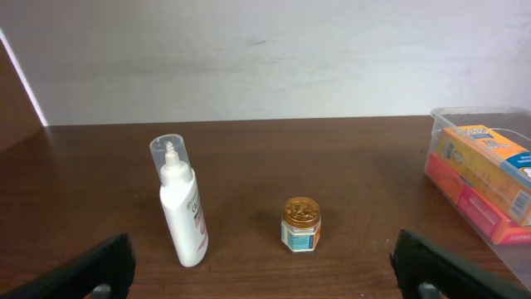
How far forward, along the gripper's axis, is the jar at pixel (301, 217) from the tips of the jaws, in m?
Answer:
About 0.151 m.
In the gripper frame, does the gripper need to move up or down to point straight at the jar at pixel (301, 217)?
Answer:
In the gripper frame, the vertical direction toward the jar at pixel (301, 217) is down.
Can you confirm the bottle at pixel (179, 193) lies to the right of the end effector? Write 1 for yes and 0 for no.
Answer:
0
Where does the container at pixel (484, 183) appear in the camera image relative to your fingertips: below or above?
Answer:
The container at pixel (484, 183) appears above the fingertips in the camera image.
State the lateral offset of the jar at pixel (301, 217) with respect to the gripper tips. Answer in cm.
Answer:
Roughly 3.7 cm to the right.
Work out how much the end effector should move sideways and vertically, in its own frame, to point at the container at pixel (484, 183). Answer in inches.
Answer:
The gripper should go 9.8 in to the right and 3.8 in down.
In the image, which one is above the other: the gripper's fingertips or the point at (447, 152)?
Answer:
In the image, the point at (447, 152) is above the gripper's fingertips.
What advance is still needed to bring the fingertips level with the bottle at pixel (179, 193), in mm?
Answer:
I'd say 127 mm.
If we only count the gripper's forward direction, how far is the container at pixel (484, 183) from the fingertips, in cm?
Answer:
Close to 18.7 cm.
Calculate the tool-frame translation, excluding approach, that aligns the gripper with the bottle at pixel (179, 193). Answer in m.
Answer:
Aligning the claw with the bottle at pixel (179, 193) in the end effector's frame takes 0.077 m to the left and 0.069 m down.
